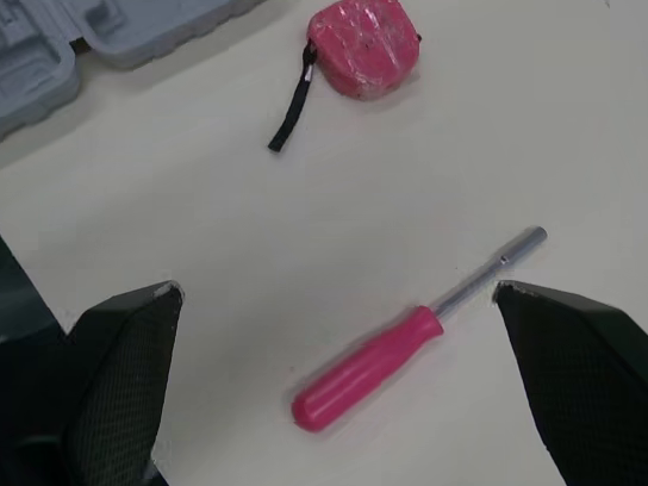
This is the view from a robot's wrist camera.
1. which is deeper point 331,107 or point 641,386
point 331,107
2. Which is more close to camera, point 384,193 or point 92,312?
point 92,312
3. Say how far the pink driver at 400,350 is from point 373,137.
117 mm
4. How much is the distance from point 5,10 to point 350,423?
263 mm
5. How far from the camera would you say the pink driver at 400,350 is?
230 mm
6. What's the depth of point 373,137 in this frame?
261 mm
7. Compute the depth of point 5,10 in camera coordinates.
219 mm
8. how far apart point 331,107 and point 384,193
56 mm
